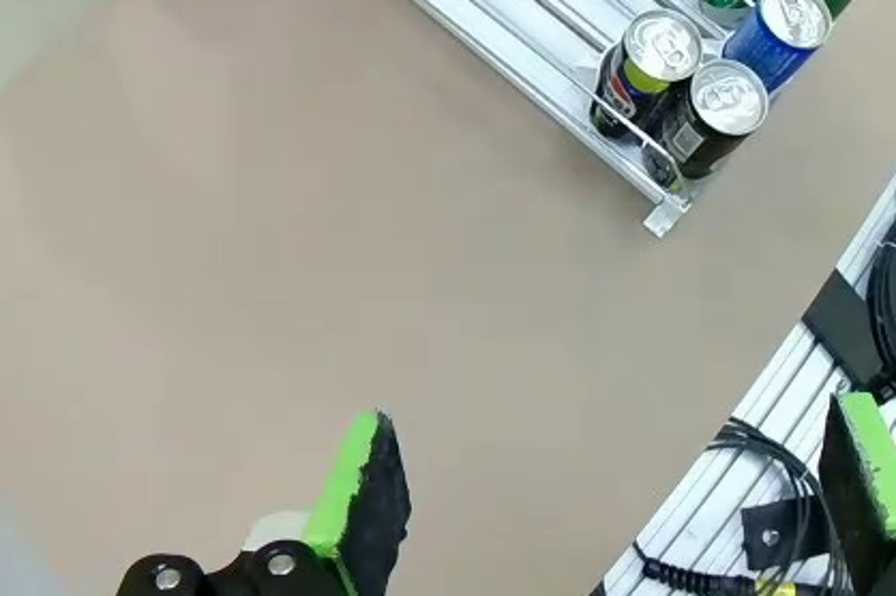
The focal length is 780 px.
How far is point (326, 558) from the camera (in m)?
0.101
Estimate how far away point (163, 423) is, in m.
0.468
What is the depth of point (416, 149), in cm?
56.0
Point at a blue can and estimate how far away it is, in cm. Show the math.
Location: (785, 26)
Edge pixels: (753, 11), (811, 55)
Span in pixels = √((811 − 753)² + (55 − 11)²) = 73 px
Real span ≈ 4.7 cm
Distance from the camera = focal length × real span / span in pixels = 780 × 4.7 / 73 = 50.2 cm
